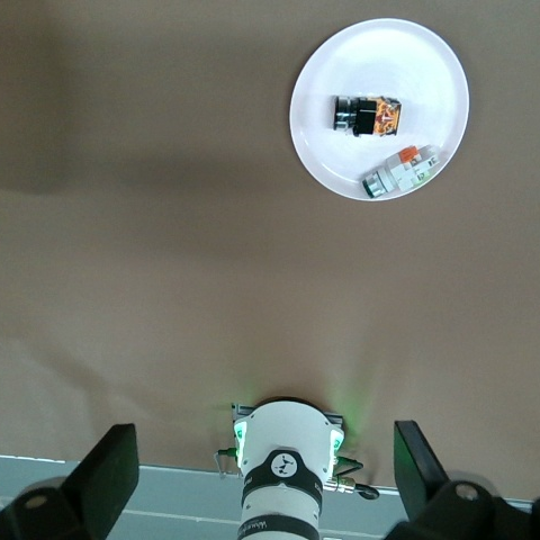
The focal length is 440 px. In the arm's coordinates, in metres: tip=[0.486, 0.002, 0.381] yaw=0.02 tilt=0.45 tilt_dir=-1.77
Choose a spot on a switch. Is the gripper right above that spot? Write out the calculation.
Switch: at (401, 172)
Where the gripper would land: (314, 146)
Error right in the picture ≈ 0.095 m
Error up in the picture ≈ -0.018 m
Picture right, in the arm's axes = (cos(yaw), sin(yaw)) = (cos(0.02), sin(0.02)) = (1.000, 0.020)
Picture up, in the arm's axes = (-sin(yaw), cos(yaw)) = (-0.020, 1.000)
Move = error right * picture right + error up * picture up = 0.095 * (1.000, 0.020) + (-0.018) * (-0.020, 1.000) = (0.095, -0.016) m
Target = tip + move = (0.486, 0.002) + (0.095, -0.016) = (0.581, -0.014) m
Length of the move = sqrt(0.095^2 + (-0.016)^2) = 0.096 m
Lined up (within 0.02 m)? 0.096 >= 0.02, so no
